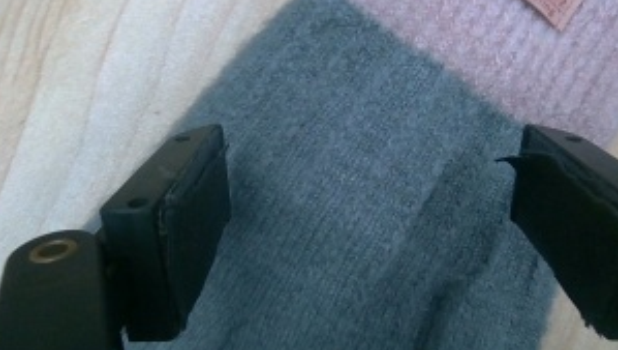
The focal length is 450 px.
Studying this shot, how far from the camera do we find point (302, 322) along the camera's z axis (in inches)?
4.11

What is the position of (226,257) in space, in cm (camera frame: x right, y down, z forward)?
(-1.9, 2.0, 10.9)

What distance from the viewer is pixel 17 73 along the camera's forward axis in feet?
0.432

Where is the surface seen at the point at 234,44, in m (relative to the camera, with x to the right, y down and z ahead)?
(-0.022, -0.039, 0.136)

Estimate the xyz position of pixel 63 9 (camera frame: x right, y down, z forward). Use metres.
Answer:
(-0.072, -0.049, 0.135)

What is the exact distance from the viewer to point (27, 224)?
126 mm

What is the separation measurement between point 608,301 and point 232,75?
106 mm

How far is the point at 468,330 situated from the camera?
106mm

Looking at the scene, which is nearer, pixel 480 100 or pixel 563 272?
pixel 563 272

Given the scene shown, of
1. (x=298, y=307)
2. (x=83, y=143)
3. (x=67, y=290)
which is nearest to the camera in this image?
(x=67, y=290)

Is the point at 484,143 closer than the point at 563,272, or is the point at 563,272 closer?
the point at 563,272

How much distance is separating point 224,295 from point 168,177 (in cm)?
4.0

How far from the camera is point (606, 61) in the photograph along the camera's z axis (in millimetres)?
132

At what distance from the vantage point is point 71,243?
73mm

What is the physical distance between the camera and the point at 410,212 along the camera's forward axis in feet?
0.363

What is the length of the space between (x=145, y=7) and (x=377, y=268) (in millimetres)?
102

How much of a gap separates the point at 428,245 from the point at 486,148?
32mm

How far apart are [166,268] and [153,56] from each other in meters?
0.083

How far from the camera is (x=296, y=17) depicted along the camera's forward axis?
5.36 inches

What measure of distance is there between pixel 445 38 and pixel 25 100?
0.119 metres

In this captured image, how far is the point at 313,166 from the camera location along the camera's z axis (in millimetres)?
111

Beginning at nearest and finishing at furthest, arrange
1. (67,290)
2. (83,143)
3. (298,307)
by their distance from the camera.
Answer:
(67,290) < (298,307) < (83,143)

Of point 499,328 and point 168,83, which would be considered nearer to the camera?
point 499,328
